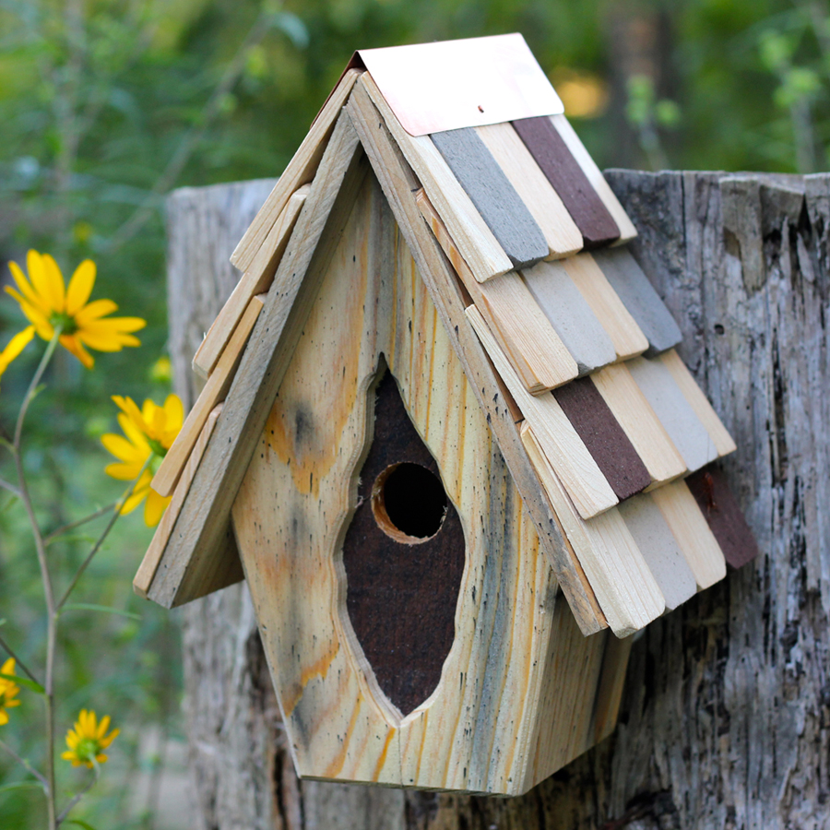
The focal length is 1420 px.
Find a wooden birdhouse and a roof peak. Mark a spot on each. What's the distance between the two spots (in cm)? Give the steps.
Wooden birdhouse: pixel (445, 433), depth ≈ 52.7 cm
Roof peak: pixel (460, 82), depth ≈ 55.0 cm
Difference in the image plane ≈ 13.6 cm
Depth difference = 55.0 − 52.7 = 2.3 cm
Straight-line distance = √(difference in the image plane² + depth difference²) = √(13.6² + 2.3²) = 13.8 cm
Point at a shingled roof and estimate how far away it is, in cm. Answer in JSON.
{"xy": [500, 321], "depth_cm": 49.2}
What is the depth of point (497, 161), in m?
0.539
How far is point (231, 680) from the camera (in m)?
0.726
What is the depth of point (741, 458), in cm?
60.9
